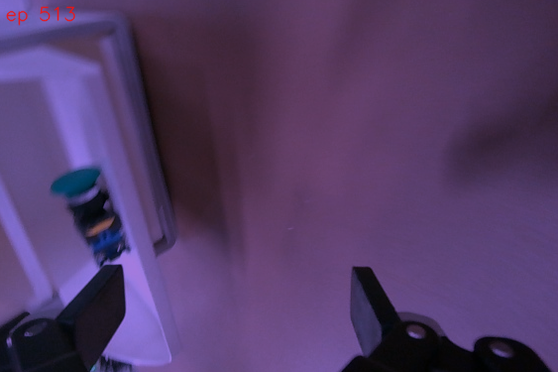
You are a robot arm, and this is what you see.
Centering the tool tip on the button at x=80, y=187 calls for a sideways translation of 13.6 cm to the left.
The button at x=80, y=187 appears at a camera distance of 30.9 cm.
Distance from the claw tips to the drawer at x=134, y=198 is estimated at 17.8 cm.
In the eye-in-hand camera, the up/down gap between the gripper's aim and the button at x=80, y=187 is 1.3 cm up.
